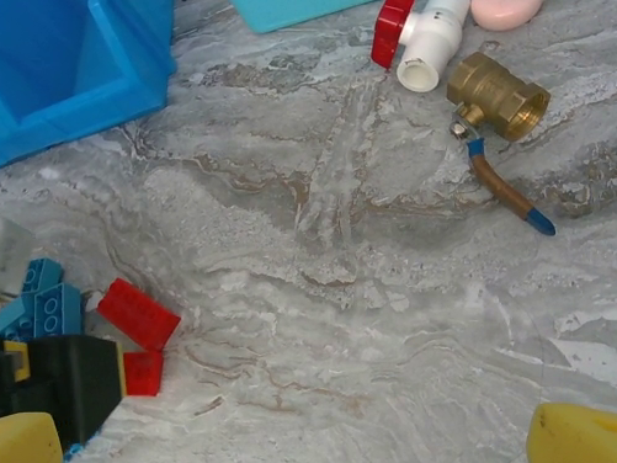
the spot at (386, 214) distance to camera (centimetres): 34.1
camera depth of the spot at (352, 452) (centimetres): 28.3
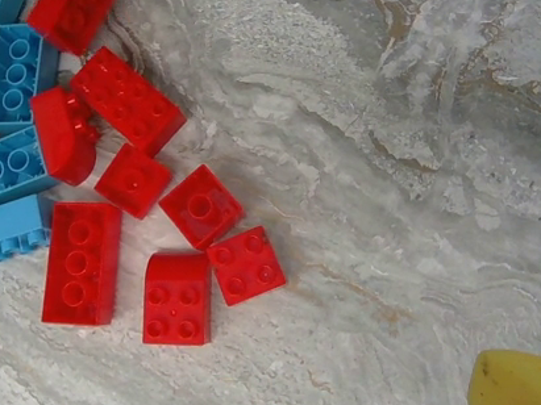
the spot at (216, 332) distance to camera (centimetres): 27.2
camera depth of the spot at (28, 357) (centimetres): 27.6
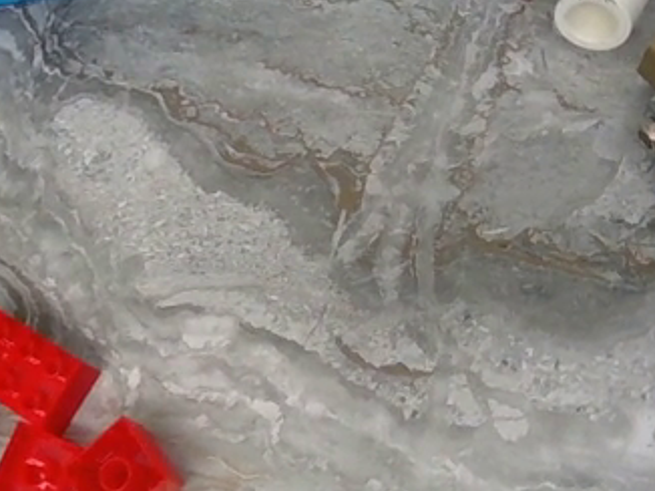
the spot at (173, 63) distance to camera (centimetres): 38.8
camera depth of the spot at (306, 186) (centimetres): 34.7
